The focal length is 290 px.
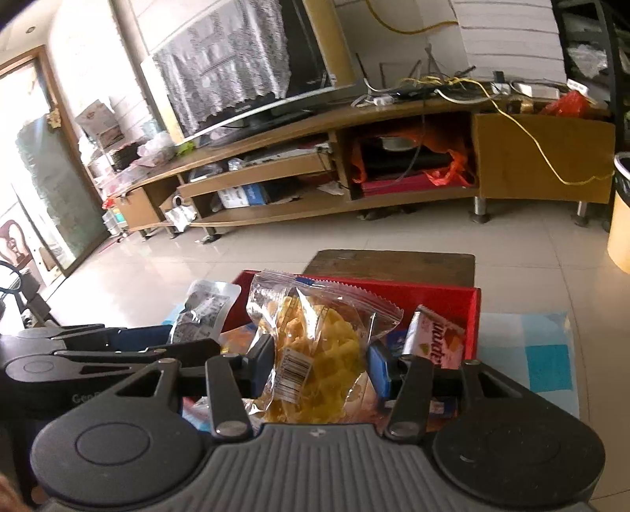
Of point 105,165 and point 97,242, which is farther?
point 97,242

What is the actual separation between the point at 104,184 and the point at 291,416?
2341 millimetres

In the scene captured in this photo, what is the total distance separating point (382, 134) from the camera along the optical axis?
783 mm

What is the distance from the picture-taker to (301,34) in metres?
0.73

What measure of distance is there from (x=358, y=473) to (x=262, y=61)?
3.729ft

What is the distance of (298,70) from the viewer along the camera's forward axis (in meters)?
0.83

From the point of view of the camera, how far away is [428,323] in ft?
0.85

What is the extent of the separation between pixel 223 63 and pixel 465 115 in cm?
88.3

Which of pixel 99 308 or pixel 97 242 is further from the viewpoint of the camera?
pixel 97 242

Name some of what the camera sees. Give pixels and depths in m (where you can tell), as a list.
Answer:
- checked cloth [528,355]: 0.229 m
- pink-and-white snack pack [435,339]: 0.248 m
- clear waffle bag [315,355]
- red box [433,294]: 0.262 m
- silver pouch [203,311]

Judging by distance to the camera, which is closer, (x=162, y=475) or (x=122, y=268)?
(x=162, y=475)

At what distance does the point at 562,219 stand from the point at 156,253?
1875 mm

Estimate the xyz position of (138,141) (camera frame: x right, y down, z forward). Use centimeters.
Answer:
(-112.0, -82.7, 144.2)

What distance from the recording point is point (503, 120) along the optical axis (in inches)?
20.81

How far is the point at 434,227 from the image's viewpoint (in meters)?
0.87

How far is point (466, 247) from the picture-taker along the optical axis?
76.3 cm

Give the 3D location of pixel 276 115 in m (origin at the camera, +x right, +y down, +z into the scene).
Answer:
(-0.173, -0.657, 1.086)

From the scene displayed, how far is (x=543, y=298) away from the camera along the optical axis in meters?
0.54
